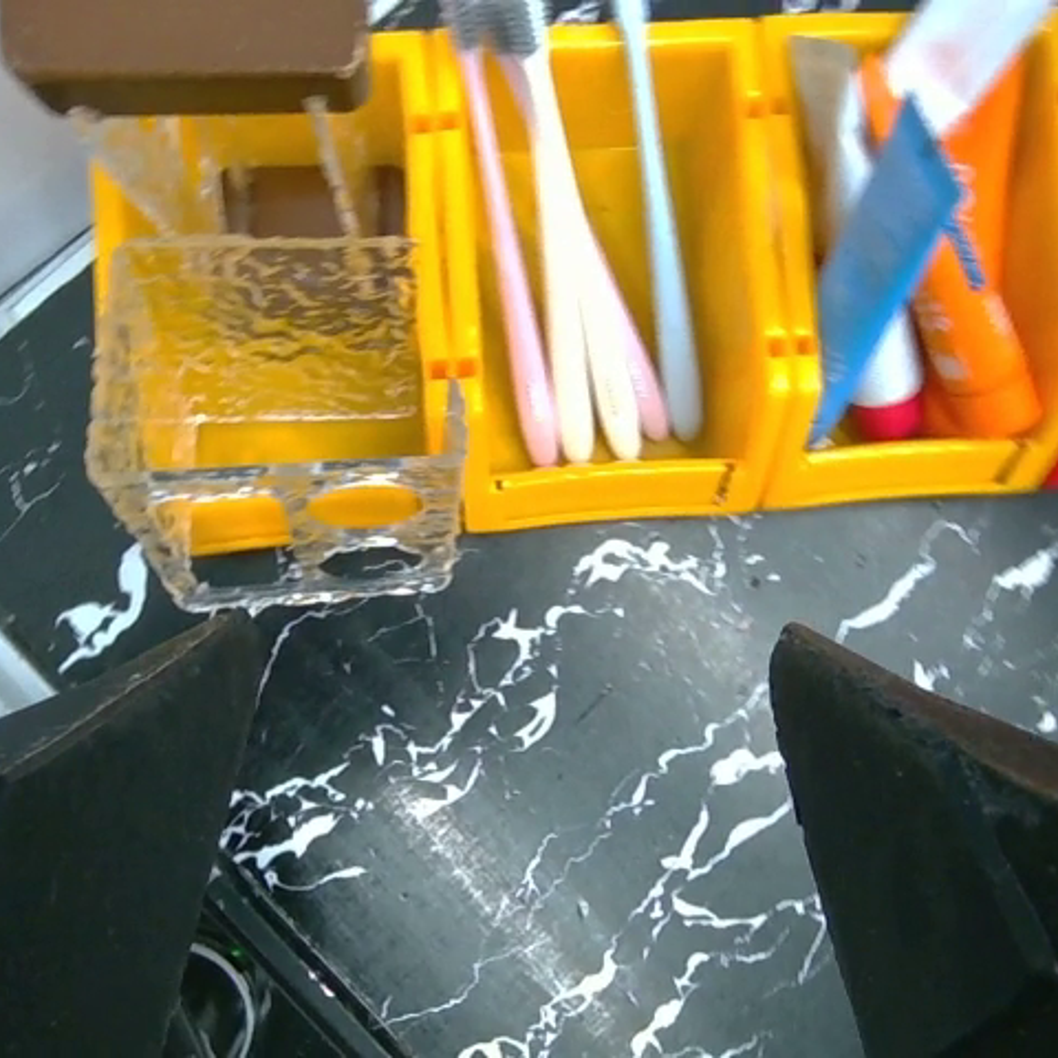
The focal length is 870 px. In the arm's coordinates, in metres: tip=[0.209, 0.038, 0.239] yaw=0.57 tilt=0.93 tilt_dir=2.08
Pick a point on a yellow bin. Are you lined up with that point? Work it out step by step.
Yellow bin: pixel (1052, 287)
Where the gripper would land if lowered vertically: (482, 610)
Gap right in the image ≈ 0.214 m
Gap up in the image ≈ 0.123 m
Image right, in the arm's axes = (cos(yaw), sin(yaw)) = (cos(0.57), sin(0.57)) = (0.842, 0.540)
Image up, in the arm's axes = (-sin(yaw), cos(yaw)) = (-0.540, 0.842)
Move = gap right · image right + gap up · image up = 0.214 · (0.842, 0.540) + 0.123 · (-0.540, 0.842) = (0.114, 0.219) m
Target = tip + move = (0.209, 0.038) + (0.114, 0.219) = (0.323, 0.257) m
Distance to move = √(0.114² + 0.219²) = 0.247 m
Lined up (within 0.02 m)? 0.247 ≥ 0.02, so no
